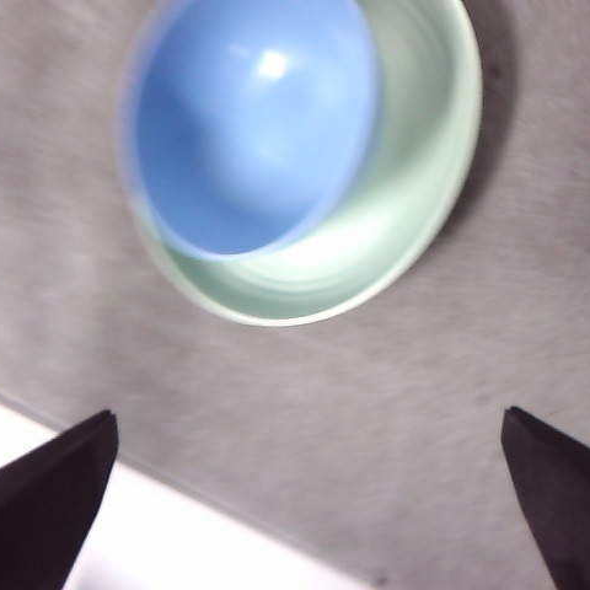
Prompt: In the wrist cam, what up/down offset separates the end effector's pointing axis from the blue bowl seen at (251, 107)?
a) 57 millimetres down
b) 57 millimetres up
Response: b)

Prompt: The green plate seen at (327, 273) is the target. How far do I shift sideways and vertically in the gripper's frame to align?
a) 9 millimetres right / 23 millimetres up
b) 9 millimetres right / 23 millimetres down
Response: b)

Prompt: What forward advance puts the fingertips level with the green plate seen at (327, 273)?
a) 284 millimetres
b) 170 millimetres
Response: b)

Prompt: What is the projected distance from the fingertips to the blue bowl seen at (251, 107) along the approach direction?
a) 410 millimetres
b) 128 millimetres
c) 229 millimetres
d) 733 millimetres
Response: c)

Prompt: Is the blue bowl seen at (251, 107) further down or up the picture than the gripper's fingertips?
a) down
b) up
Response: b)

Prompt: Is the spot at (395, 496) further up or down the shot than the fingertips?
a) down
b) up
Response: a)

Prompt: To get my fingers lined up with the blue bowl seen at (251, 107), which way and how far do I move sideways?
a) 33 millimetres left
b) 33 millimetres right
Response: a)

